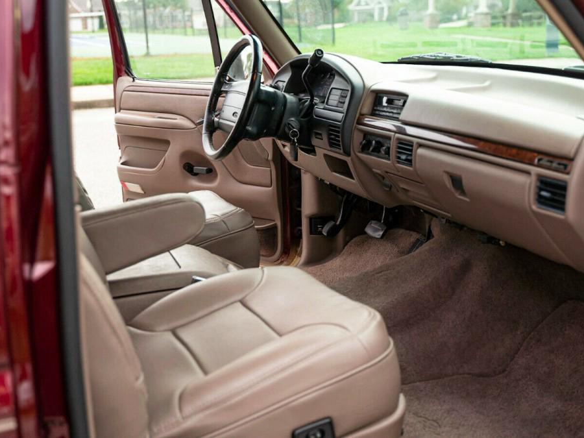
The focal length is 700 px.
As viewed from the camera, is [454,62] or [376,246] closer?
[454,62]

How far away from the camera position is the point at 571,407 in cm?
202

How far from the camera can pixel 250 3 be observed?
2.96m

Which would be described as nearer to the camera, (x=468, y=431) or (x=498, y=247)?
(x=468, y=431)

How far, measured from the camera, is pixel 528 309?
2370 mm

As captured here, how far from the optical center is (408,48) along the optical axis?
2.82 m

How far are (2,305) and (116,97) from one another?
2.88 meters

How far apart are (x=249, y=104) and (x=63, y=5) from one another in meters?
1.53

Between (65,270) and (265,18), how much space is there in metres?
2.25

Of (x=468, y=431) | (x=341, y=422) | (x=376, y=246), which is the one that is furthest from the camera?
(x=376, y=246)

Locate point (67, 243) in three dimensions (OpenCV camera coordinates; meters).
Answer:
(-0.30, 0.03, 0.95)

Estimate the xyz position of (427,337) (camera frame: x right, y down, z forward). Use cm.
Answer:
(48, 42, 244)

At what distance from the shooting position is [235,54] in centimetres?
260

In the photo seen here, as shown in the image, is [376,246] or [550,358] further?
[376,246]

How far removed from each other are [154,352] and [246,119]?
3.75 feet

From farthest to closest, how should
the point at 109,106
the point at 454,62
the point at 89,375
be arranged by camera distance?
the point at 109,106
the point at 454,62
the point at 89,375

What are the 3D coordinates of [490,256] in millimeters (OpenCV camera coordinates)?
(745, 141, 2574)

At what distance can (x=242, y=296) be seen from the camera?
1773 millimetres

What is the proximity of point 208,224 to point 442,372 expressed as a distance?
0.97 meters

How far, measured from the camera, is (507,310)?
94.9 inches

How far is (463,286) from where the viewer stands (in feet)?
8.44

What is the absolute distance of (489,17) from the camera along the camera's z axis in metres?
2.39

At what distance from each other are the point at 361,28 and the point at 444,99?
1052 millimetres
